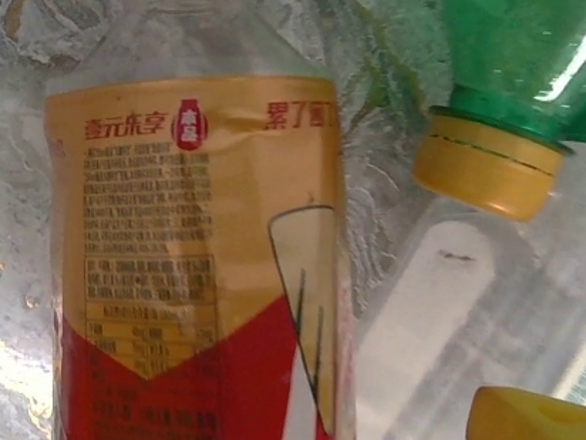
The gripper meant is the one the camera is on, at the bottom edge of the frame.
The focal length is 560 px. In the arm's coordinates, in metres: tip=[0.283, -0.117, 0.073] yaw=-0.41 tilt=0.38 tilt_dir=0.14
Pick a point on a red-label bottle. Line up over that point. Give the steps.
Red-label bottle: at (198, 298)
Going straight down, the gripper lands at: (225, 421)
Offset right in the picture: about -0.005 m
Offset up in the picture: about 0.023 m
Picture right, in the arm's axes = (cos(yaw), sin(yaw)) = (cos(-0.41), sin(-0.41)) = (0.917, -0.399)
Picture up, in the arm's axes = (-sin(yaw), cos(yaw)) = (0.399, 0.917)
Move = offset right * picture right + offset up * picture up = -0.005 * (0.917, -0.399) + 0.023 * (0.399, 0.917) = (0.005, 0.023) m
Goal = tip + move = (0.283, -0.117) + (0.005, 0.023) = (0.288, -0.094) m
Length of the move = sqrt(0.005^2 + 0.023^2) = 0.024 m
Lined up before the move (within 0.02 m)? 0.024 >= 0.02, so no
